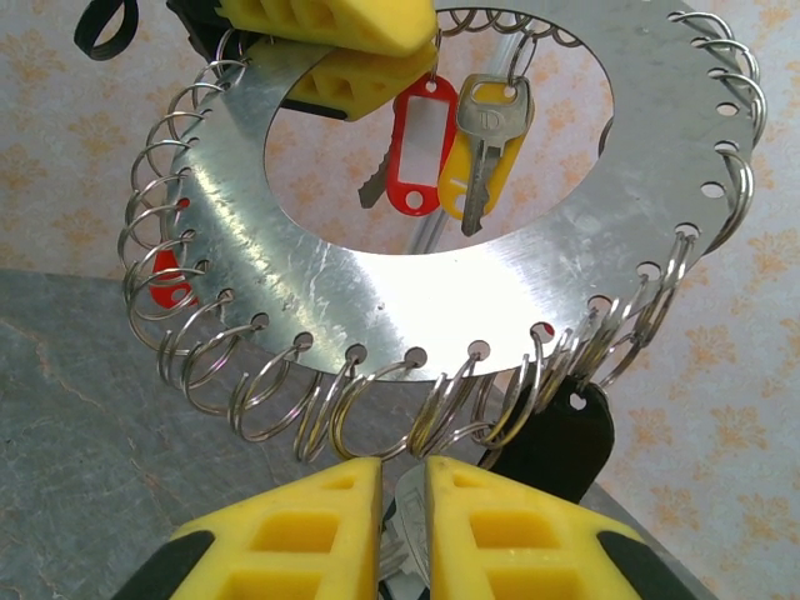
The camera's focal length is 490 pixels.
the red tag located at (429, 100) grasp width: 2.1 centimetres
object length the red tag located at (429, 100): 4.6 centimetres
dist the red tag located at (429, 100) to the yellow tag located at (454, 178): 2.7 centimetres
